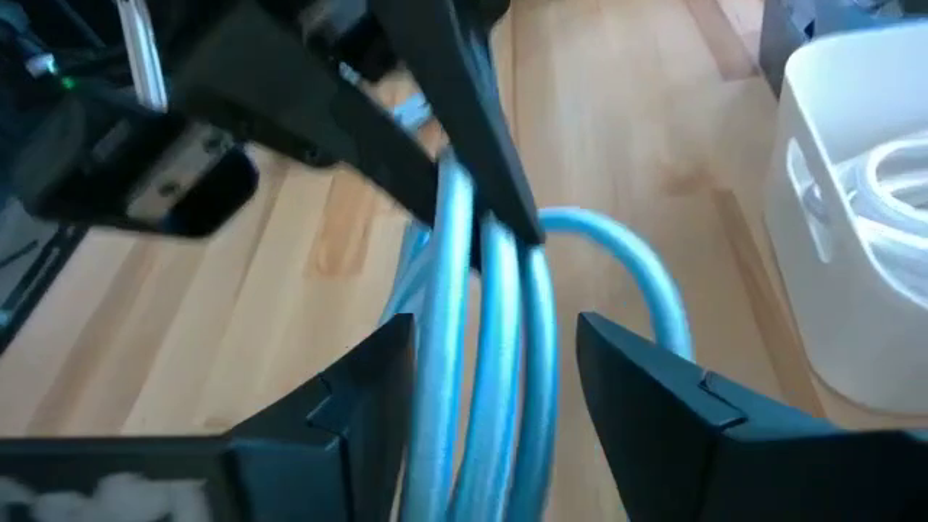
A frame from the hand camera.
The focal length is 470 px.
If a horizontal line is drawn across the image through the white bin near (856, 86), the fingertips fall below it.
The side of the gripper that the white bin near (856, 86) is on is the right.
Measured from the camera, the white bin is 8.0 inches away.
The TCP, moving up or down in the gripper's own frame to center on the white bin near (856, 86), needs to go 2.2 inches up.
